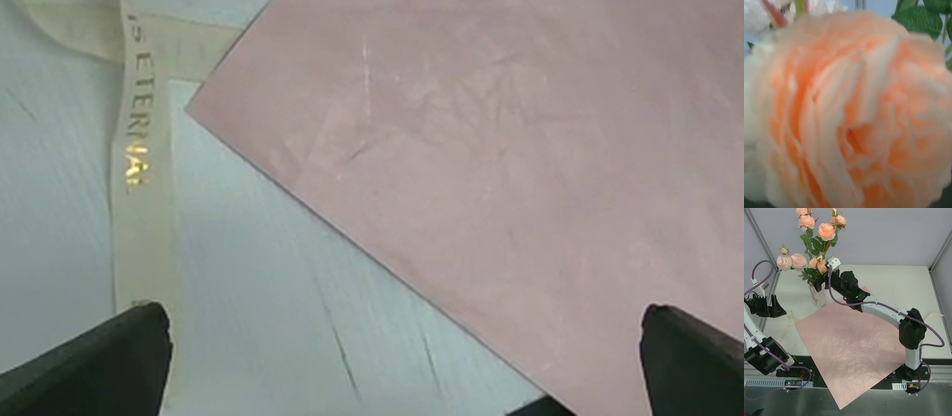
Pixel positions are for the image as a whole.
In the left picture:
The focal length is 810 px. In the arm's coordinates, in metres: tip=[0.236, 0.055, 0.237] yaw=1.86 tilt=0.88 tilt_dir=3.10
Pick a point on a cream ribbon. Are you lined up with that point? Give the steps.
Cream ribbon: at (136, 120)
Going straight down, the gripper lands at: (230, 241)
Error right in the image ≈ -0.039 m
Error up in the image ≈ 0.051 m
Image right, in the arm's axes = (cos(yaw), sin(yaw)) = (cos(1.86), sin(1.86)) = (-0.285, 0.958)
Image up, in the arm's axes = (-sin(yaw), cos(yaw)) = (-0.958, -0.285)
Move = error right × image right + error up × image up = -0.039 × (-0.285, 0.958) + 0.051 × (-0.958, -0.285) = (-0.038, -0.052) m
New position = tip + move = (0.236, 0.055) + (-0.038, -0.052) = (0.198, 0.003) m
Length of the move = √((-0.038)² + (-0.052)²) = 0.064 m
Lined up (within 0.02 m)? 0.064 ≥ 0.02, so no
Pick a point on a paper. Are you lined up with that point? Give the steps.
Paper: at (714, 38)
Going straight down, the gripper lands at: (230, 241)
Error right in the image ≈ 0.260 m
Error up in the image ≈ 0.104 m
Image right, in the arm's axes = (cos(yaw), sin(yaw)) = (cos(1.86), sin(1.86)) = (-0.285, 0.958)
Image up, in the arm's axes = (-sin(yaw), cos(yaw)) = (-0.958, -0.285)
Move = error right × image right + error up × image up = 0.260 × (-0.285, 0.958) + 0.104 × (-0.958, -0.285) = (-0.174, 0.219) m
New position = tip + move = (0.236, 0.055) + (-0.174, 0.219) = (0.062, 0.274) m
Length of the move = √((-0.174)² + 0.219²) = 0.280 m
Lined up (within 0.02 m)? 0.280 ≥ 0.02, so no
